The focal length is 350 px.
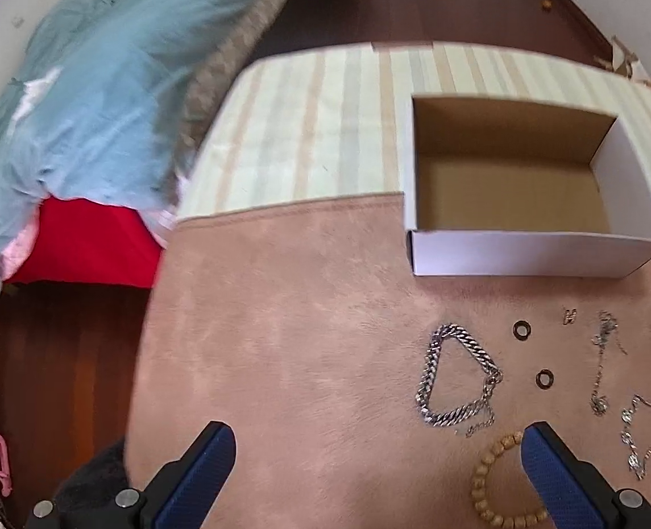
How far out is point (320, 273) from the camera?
0.886 feet

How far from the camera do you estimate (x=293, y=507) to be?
0.205m

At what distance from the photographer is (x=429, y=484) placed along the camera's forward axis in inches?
7.44

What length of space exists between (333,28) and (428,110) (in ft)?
4.268

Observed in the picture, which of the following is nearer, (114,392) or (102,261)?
(102,261)

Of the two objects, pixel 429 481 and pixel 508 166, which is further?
pixel 508 166

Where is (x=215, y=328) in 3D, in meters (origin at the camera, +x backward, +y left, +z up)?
(-0.276, 0.092, -0.050)

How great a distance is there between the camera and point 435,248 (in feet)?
0.667

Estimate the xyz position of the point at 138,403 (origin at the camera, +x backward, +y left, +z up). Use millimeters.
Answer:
(-270, 177, -117)

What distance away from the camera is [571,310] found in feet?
0.681

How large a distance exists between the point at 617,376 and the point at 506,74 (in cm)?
33.1

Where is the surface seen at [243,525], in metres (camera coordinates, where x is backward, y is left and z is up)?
(-0.206, 0.072, -0.193)

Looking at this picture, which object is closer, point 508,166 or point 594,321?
point 594,321

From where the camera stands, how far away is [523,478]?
172mm

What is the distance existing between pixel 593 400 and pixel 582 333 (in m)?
0.050

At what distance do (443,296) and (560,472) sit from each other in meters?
0.178

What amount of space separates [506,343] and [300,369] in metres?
0.149

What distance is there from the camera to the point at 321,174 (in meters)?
0.309

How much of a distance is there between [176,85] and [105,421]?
0.875 metres

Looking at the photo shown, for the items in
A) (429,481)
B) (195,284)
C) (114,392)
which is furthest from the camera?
(114,392)

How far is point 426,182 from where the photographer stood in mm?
276

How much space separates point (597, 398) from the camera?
177 millimetres

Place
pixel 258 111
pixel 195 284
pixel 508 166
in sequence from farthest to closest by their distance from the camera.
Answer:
pixel 258 111 → pixel 195 284 → pixel 508 166
